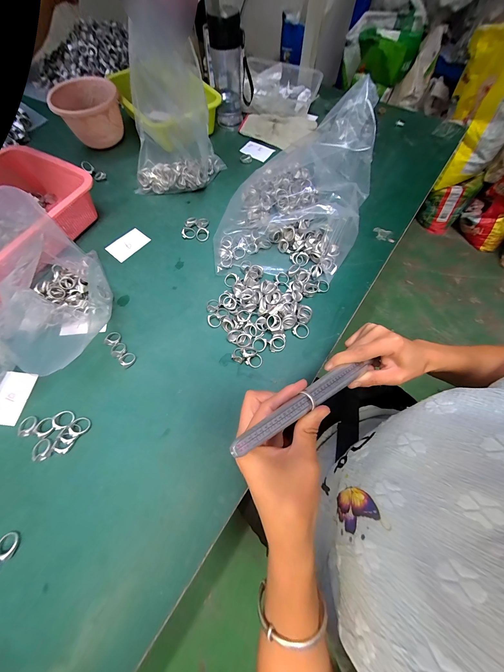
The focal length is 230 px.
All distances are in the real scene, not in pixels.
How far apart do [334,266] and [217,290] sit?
219 millimetres

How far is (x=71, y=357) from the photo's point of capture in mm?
382

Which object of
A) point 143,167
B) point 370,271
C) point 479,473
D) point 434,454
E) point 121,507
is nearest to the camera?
point 479,473

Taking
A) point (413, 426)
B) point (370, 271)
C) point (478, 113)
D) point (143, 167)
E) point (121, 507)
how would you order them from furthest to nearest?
1. point (478, 113)
2. point (143, 167)
3. point (370, 271)
4. point (121, 507)
5. point (413, 426)

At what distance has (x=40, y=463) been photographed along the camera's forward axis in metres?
0.312

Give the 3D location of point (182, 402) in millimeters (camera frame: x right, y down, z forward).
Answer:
(-103, 98, 347)

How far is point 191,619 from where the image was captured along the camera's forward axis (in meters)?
0.746

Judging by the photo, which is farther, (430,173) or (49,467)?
(430,173)

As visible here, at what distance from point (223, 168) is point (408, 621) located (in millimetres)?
734

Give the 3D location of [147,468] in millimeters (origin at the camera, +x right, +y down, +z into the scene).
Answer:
(-140, 178, 315)

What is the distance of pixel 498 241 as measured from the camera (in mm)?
1403

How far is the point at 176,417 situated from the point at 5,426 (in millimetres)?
243

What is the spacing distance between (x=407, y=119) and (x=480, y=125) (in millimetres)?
999

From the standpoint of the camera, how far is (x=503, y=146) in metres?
1.167

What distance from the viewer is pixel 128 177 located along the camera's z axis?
566mm

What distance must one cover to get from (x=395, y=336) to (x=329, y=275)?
0.703 feet

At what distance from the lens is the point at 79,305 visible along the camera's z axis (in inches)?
15.54

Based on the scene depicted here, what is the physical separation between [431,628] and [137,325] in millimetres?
443

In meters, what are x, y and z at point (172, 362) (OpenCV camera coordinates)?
(-0.125, 0.042, 0.371)

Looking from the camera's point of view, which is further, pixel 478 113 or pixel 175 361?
pixel 478 113

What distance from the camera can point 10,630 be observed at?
254mm

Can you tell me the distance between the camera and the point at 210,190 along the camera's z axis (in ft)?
1.783

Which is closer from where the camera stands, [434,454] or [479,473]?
[479,473]
